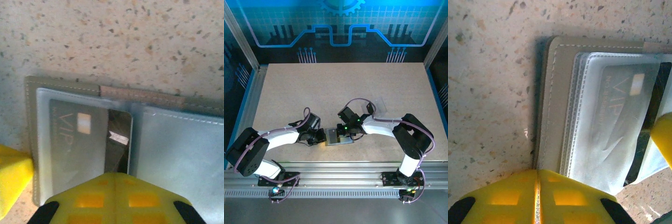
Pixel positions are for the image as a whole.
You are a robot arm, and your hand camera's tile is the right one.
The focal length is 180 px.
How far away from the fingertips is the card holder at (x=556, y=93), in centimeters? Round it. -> 4 centimetres.
